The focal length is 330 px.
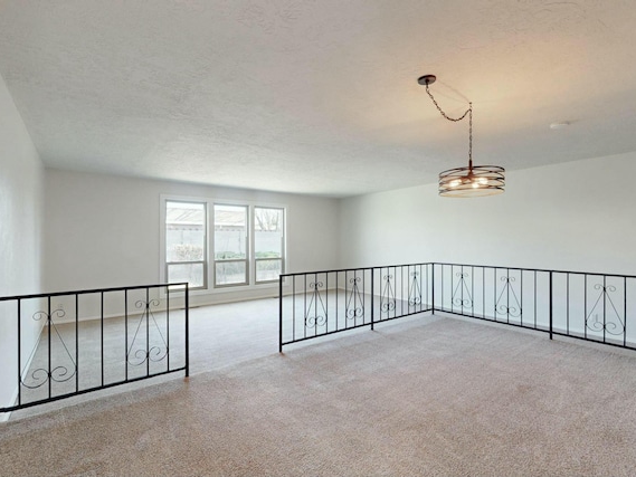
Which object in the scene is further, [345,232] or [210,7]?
[345,232]

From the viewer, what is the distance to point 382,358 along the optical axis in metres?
3.64

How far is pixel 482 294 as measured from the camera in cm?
591

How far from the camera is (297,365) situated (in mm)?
3428

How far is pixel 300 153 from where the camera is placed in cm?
435

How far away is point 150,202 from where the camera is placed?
613cm

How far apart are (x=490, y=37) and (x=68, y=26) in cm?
235

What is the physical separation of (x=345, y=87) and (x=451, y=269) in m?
4.75

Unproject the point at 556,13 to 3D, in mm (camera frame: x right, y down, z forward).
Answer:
(1226, -1157, 1698)

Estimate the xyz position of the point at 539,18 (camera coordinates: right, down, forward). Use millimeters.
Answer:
(1162, -1156, 1731)

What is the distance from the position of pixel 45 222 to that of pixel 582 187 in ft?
26.6

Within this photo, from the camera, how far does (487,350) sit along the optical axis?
3852 mm

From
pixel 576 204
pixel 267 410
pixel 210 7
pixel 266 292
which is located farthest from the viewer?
pixel 266 292

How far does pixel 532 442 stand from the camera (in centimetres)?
211

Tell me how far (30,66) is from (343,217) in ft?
23.2

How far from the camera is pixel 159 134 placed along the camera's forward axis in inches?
141

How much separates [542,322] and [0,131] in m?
6.86

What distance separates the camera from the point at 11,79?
94.6 inches

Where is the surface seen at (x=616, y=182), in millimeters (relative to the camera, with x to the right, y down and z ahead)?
(4053, -759, 4477)

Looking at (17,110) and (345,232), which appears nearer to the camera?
(17,110)

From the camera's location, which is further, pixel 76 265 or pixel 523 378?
pixel 76 265

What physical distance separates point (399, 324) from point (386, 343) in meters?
0.96

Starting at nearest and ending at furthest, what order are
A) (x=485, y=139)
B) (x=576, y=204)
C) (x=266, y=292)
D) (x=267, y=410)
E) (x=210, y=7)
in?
(x=210, y=7)
(x=267, y=410)
(x=485, y=139)
(x=576, y=204)
(x=266, y=292)
